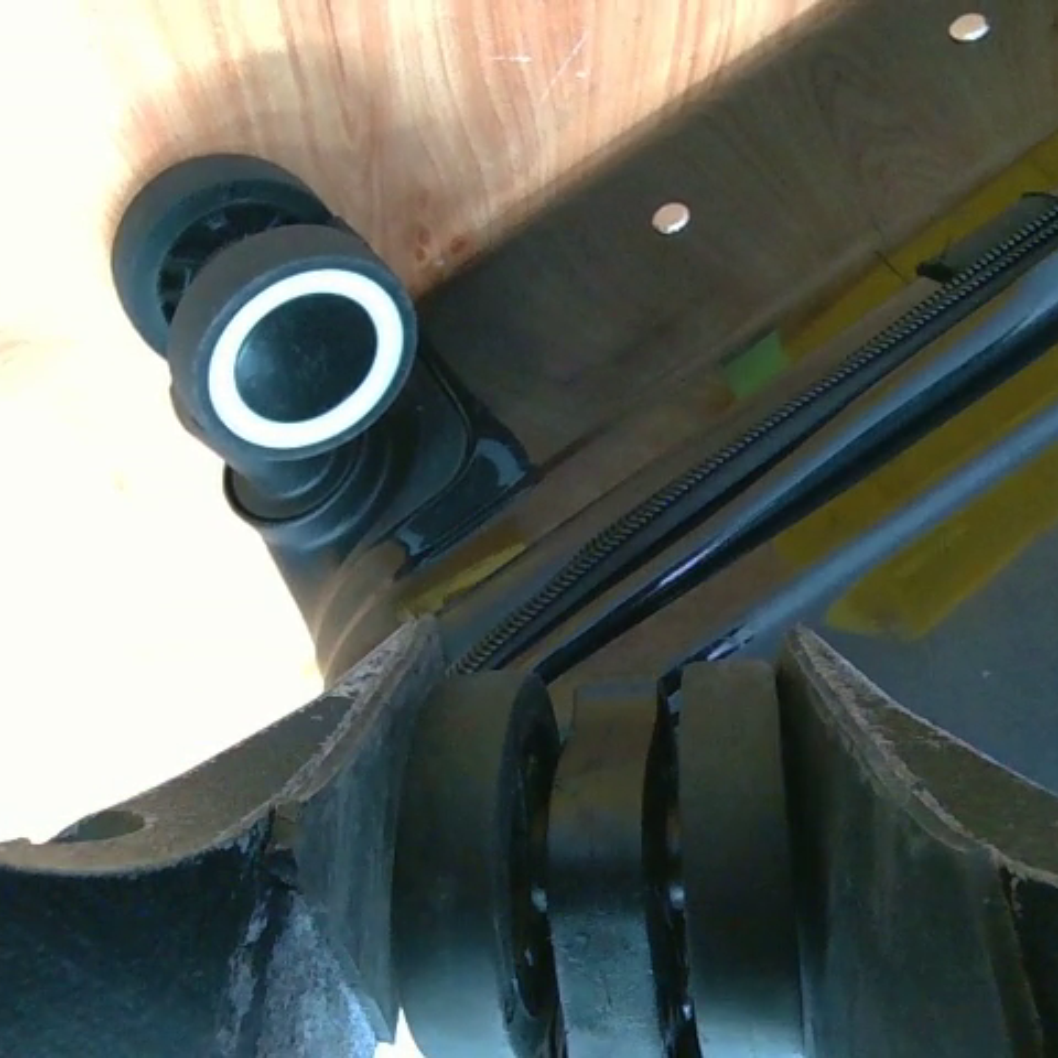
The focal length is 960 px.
### Would the gripper, opening to 37 millimeters, be wide enough for the black twin caster wheel?
[a] No
[b] Yes
a

### hey, quick one: which side does the black twin caster wheel need to scoot toward to be centred horizontally in the picture?
[a] left
[b] right
b

